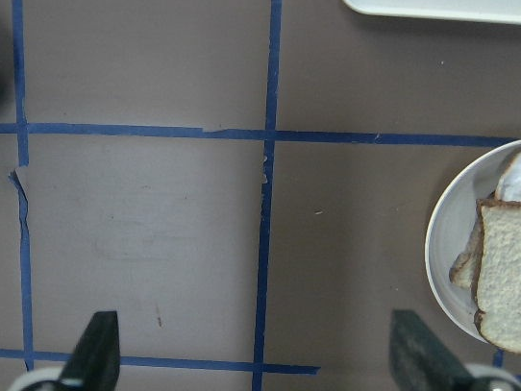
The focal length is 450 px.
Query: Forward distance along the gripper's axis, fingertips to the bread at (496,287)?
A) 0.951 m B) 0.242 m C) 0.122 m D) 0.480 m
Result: B)
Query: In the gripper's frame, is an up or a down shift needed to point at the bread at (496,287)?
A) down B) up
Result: A)
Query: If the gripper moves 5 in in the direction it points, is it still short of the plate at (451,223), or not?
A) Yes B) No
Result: A)
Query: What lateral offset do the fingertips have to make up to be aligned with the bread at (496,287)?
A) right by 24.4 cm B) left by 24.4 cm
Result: A)
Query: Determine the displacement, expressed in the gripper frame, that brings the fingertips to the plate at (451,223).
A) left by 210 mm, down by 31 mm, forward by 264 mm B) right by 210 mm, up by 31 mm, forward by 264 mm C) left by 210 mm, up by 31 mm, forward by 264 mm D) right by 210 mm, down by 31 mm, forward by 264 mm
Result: D)
